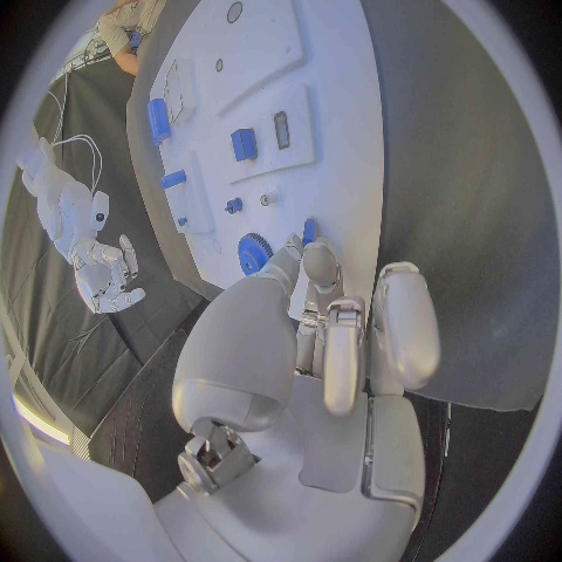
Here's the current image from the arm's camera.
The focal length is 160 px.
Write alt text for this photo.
A robot hand reaches over a white table holding blue and white parts, with another robot hand to the left.
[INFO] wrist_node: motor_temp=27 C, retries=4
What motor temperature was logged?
27 C
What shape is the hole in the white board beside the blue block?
A rounded rectangle
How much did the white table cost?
The photo doesn't show what the table cost, so I can't tell.
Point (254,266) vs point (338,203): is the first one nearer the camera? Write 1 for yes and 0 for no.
0
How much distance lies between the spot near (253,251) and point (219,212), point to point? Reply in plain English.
Point (219,212) lies at a distance from the spot near (253,251) of about 8.5 cm.
